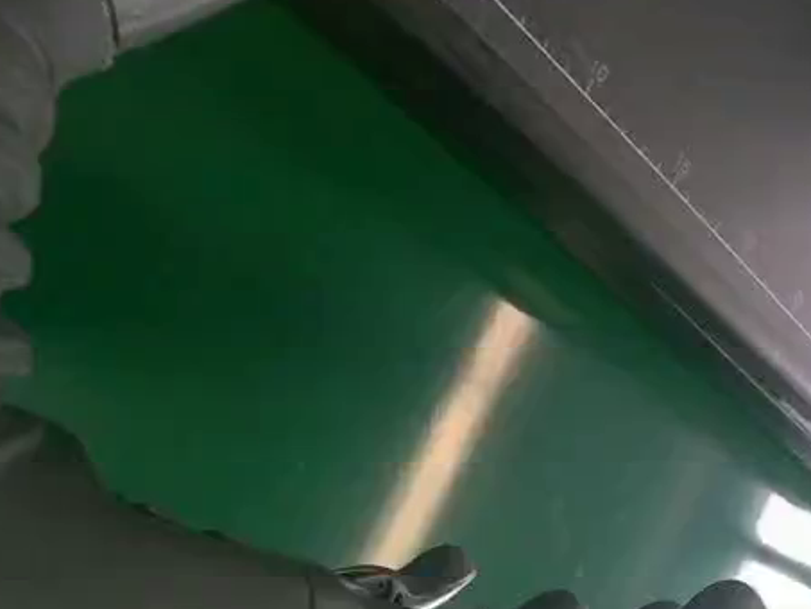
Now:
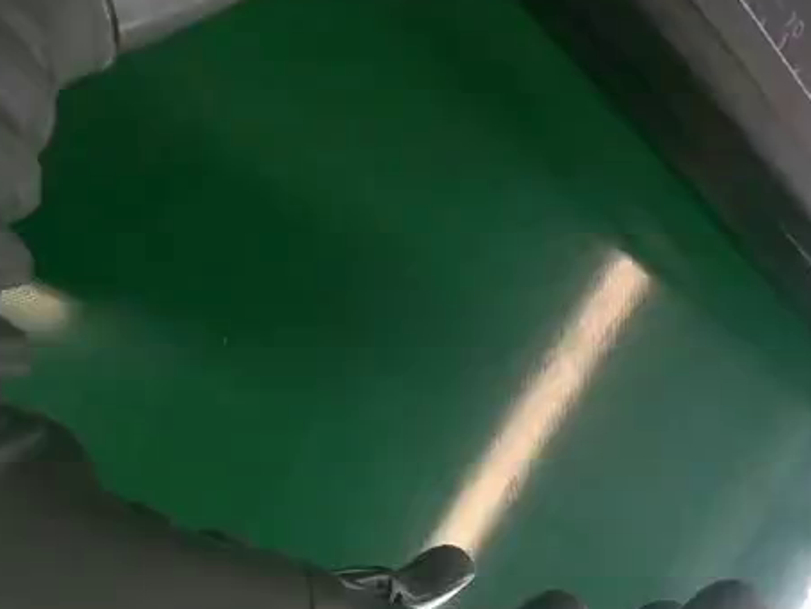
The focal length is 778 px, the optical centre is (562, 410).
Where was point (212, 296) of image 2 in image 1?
[53, 379]
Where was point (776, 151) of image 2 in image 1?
[602, 191]
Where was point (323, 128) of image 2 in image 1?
[156, 201]
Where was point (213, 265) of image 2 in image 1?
[52, 348]
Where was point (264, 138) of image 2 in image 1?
[93, 217]
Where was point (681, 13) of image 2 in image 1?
[492, 73]
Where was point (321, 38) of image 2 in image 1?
[144, 115]
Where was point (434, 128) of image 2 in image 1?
[272, 192]
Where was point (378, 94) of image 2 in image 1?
[211, 164]
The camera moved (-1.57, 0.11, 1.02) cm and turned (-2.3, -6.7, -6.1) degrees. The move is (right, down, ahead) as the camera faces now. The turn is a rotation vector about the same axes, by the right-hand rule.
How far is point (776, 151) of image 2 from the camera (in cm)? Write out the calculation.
Match in image 1: (602, 191)
Lens distortion: small
With the camera's turn undone = (602, 191) rotated by (2.3, 6.7, 6.1) degrees = (721, 164)
Parallax in x = 721 - 776 = -55 px
Pixels from centre = 721 - 562 = 159 px
Depth = (focal length * move right - pixels from centre * move ahead) / parallax = (778 * (-1.57) - 159 * 1.02) / (-55) = (-1221.46 - 162.18) / (-55) = -1383.64 / (-55) = 25.2 cm
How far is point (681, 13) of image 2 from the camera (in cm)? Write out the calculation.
Match in image 1: (492, 73)
Lens distortion: small
With the camera's turn undone = (492, 73) rotated by (2.3, 6.7, 6.1) degrees = (621, 35)
Parallax in x = 621 - 681 = -60 px
Pixels from centre = 621 - 562 = 59 px
Depth = (focal length * move right - pixels from centre * move ahead) / parallax = (778 * (-1.57) - 59 * 1.02) / (-60) = (-1221.46 - 60.18) / (-60) = -1281.64 / (-60) = 21.4 cm
